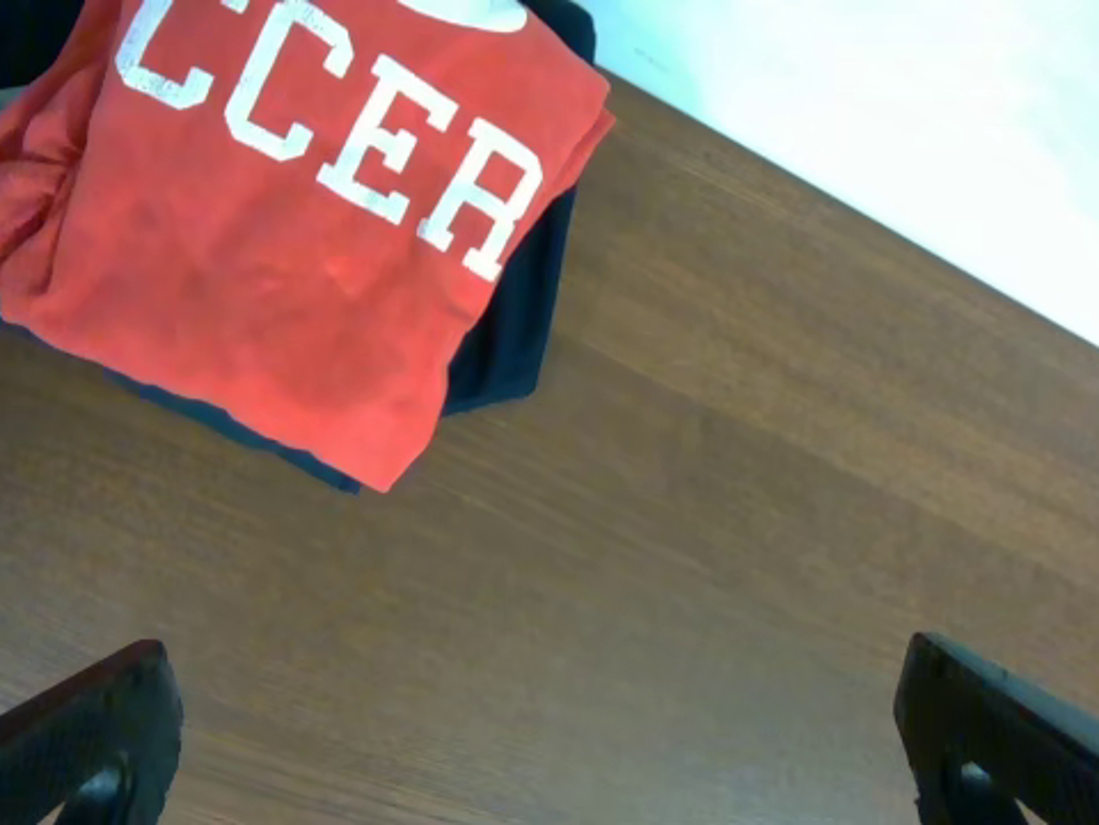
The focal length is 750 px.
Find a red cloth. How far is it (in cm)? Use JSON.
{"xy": [168, 248], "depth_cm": 25.6}
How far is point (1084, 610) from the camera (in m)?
0.467
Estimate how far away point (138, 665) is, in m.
0.086
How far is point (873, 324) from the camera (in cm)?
44.7
